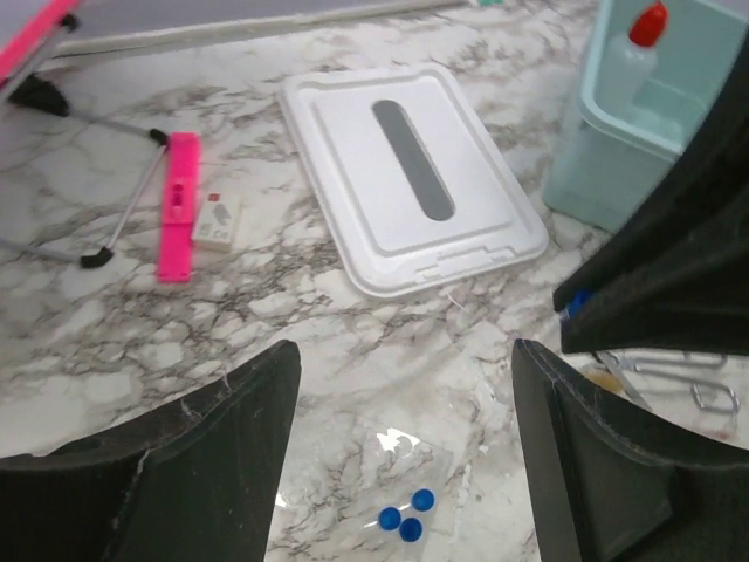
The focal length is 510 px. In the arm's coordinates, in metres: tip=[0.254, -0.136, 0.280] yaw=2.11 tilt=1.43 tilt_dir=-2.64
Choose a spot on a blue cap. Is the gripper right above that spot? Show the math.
Blue cap: at (423, 500)
Going straight down, the gripper lands at: (340, 502)
Gap right in the image ≈ 0.044 m
Gap up in the image ≈ -0.011 m
Image right, in the arm's axes = (cos(yaw), sin(yaw)) = (cos(2.11), sin(2.11)) = (-0.513, 0.858)
Image up, in the arm's axes = (-sin(yaw), cos(yaw)) = (-0.858, -0.513)
Move = gap right * image right + gap up * image up = 0.044 * (-0.513, 0.858) + (-0.011) * (-0.858, -0.513) = (-0.013, 0.043) m
Goal = tip + move = (0.254, -0.136) + (-0.013, 0.043) = (0.241, -0.093) m
Length of the move = sqrt((-0.013)^2 + 0.043^2) = 0.045 m
Lined up (within 0.02 m)? 0.045 >= 0.02, so no
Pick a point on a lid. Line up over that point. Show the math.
Lid: at (433, 219)
Going straight down, the gripper lands at: (340, 502)
Gap right in the image ≈ 0.067 m
Gap up in the image ≈ 0.257 m
Image right, in the arm's axes = (cos(yaw), sin(yaw)) = (cos(2.11), sin(2.11)) = (-0.513, 0.858)
Image up, in the arm's axes = (-sin(yaw), cos(yaw)) = (-0.858, -0.513)
Move = gap right * image right + gap up * image up = 0.067 * (-0.513, 0.858) + 0.257 * (-0.858, -0.513) = (-0.255, -0.074) m
Goal = tip + move = (0.254, -0.136) + (-0.255, -0.074) = (-0.001, -0.210) m
Length of the move = sqrt((-0.255)^2 + (-0.074)^2) = 0.266 m
Lined up already (within 0.02 m)? 0.266 >= 0.02, so no
